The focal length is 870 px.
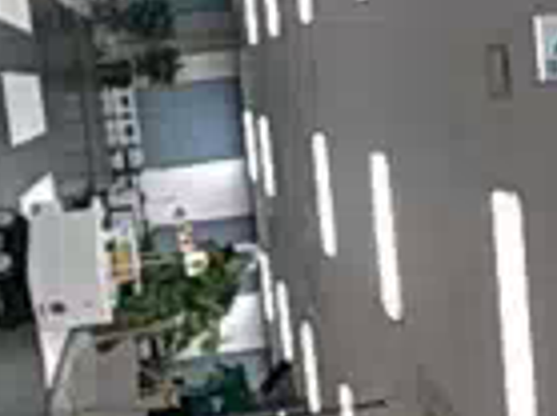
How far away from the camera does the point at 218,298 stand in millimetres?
9471

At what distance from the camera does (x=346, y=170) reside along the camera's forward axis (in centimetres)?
787.7

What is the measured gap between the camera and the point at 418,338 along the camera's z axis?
626.4cm

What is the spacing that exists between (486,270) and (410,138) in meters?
1.37

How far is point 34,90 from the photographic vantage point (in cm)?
772.5

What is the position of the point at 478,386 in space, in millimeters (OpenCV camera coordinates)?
(1171, 1040, 5122)

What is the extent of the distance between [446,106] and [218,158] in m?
7.26

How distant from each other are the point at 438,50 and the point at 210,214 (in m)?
7.44

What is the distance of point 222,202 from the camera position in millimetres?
12093

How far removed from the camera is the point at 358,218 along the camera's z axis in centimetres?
768.8

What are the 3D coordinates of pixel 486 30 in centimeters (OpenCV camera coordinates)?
(102.4, -88.0, 424.5)

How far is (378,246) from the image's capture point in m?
6.87

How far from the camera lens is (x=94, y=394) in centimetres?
834.8

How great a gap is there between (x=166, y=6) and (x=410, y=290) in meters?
6.78

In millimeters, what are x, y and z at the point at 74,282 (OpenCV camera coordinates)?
(-1178, 424, 5022)

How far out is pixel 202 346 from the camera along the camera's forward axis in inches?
379.12
